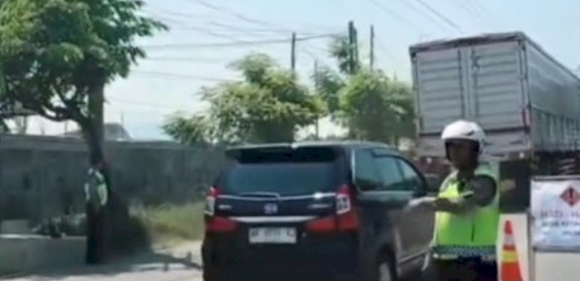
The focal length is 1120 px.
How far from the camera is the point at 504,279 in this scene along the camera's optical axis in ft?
39.6

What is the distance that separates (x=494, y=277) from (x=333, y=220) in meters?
4.23

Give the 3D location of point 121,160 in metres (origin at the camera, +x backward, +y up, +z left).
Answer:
(-22.18, -0.40, 3.32)

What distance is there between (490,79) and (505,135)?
129 cm

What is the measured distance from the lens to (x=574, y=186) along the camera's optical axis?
459 inches

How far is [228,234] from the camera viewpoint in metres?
10.3

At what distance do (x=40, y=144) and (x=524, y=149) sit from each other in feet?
35.5

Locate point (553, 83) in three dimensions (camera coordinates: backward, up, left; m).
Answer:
(-29.33, 1.51, -6.97)

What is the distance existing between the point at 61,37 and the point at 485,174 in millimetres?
11329

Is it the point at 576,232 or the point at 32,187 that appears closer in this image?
the point at 576,232

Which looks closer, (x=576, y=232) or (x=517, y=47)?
(x=576, y=232)

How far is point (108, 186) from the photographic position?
659 inches

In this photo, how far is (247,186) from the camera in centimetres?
1052

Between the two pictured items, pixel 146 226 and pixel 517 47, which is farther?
pixel 517 47

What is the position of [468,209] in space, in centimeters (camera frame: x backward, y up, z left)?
(-593, -37, -95)

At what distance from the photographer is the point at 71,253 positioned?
53.6 ft

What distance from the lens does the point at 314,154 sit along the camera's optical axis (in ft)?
34.3

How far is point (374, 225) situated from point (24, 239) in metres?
6.80

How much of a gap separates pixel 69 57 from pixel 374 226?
7.02 meters

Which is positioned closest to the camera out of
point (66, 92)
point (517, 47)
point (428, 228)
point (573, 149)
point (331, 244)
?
point (331, 244)

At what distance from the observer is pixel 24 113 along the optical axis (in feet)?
57.1

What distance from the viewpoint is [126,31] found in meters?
17.5

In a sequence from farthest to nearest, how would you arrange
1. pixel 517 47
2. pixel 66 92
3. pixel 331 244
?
pixel 517 47 > pixel 66 92 > pixel 331 244
